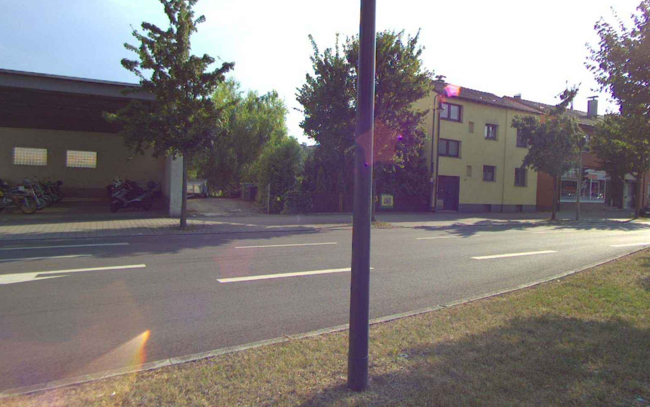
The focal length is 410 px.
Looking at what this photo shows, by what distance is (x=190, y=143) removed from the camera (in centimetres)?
1384

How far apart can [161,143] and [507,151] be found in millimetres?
24021

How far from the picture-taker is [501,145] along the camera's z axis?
2867 centimetres

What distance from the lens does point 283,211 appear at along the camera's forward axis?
20.3m

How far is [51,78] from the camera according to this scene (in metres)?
15.1

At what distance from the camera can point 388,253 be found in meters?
9.44

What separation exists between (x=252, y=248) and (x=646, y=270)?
25.7 ft

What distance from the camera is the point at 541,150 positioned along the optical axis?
1029 inches

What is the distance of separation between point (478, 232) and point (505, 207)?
1663cm

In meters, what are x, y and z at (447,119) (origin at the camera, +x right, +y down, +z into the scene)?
(7.70, -5.07, 25.67)

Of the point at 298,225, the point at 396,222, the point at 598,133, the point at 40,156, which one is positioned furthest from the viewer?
the point at 40,156

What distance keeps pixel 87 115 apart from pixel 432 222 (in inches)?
753

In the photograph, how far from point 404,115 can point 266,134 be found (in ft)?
41.6

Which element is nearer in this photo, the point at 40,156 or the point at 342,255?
the point at 342,255

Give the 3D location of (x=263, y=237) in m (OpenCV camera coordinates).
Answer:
(-1.78, 0.94, 11.83)

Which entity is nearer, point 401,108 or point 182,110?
point 182,110

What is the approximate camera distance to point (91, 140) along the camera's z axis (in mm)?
32452

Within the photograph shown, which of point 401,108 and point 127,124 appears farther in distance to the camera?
point 401,108

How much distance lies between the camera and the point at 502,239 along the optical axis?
1270 cm

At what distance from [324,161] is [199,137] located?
13.4 metres

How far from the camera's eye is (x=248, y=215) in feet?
59.5

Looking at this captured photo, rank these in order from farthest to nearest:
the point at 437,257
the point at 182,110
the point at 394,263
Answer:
the point at 182,110, the point at 437,257, the point at 394,263

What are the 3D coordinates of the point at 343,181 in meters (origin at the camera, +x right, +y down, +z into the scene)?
(1.27, -1.43, 27.20)
